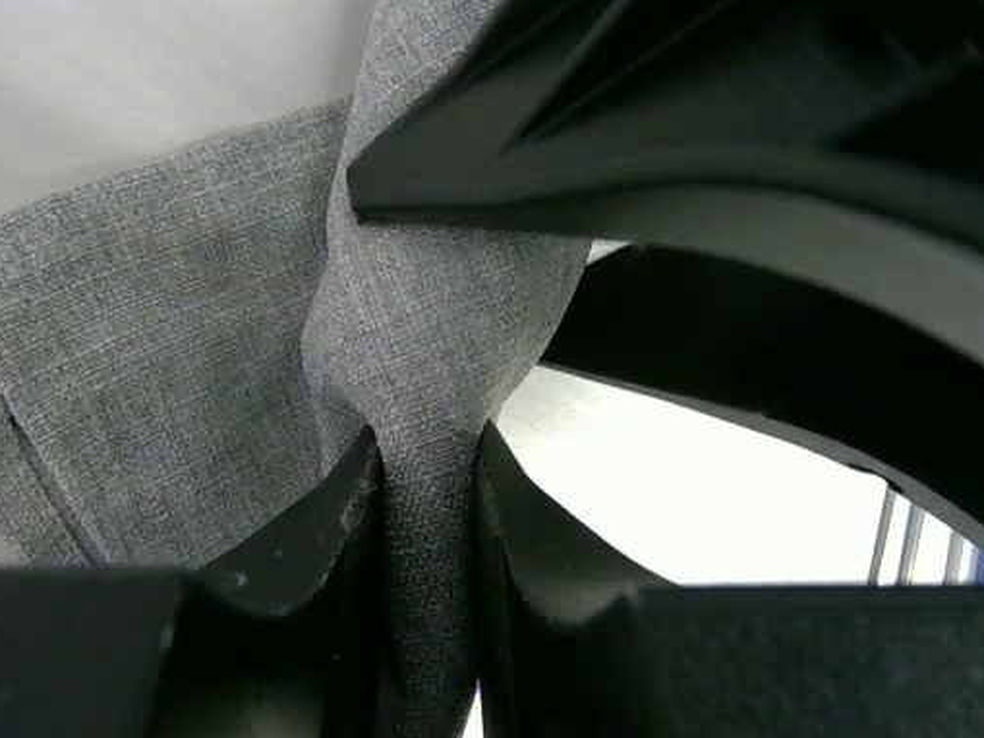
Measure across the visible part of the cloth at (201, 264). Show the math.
True size ≈ 9.4 cm
Opposite edges: (9, 214), (540, 353)
Size in pixels = √((540 - 9)² + (353 - 214)²) = 549 px
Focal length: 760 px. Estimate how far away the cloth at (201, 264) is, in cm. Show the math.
Distance = focal length · true size / size in pixels = 760 · 9.4 / 549 = 13.0 cm
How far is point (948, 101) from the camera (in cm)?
6.7
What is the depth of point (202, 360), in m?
0.140
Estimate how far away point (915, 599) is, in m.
0.034
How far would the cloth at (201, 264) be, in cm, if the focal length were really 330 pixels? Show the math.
Distance = focal length · true size / size in pixels = 330 · 9.4 / 549 = 5.7 cm
